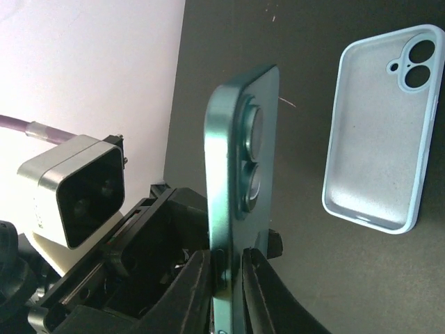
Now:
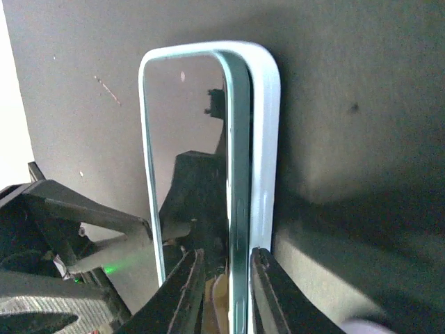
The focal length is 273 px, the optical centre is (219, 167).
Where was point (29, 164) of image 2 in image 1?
[152, 186]
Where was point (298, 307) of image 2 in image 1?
on the gripper
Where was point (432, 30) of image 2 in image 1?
out of view
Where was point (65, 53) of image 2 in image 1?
hidden
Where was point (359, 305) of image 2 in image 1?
out of view
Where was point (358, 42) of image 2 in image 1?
out of view
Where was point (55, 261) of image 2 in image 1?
hidden
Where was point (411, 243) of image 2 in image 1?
out of view
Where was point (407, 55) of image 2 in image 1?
out of view
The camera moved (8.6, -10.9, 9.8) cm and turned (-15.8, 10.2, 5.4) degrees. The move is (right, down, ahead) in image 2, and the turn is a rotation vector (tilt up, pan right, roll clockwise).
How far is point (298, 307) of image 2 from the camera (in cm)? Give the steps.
Match in image 1: it moves with the camera, so can't triangulate
Depth by eye ≈ 5.6 cm
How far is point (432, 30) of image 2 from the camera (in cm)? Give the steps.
Match in image 1: out of view, so can't triangulate
Depth by eye ≈ 5.9 cm
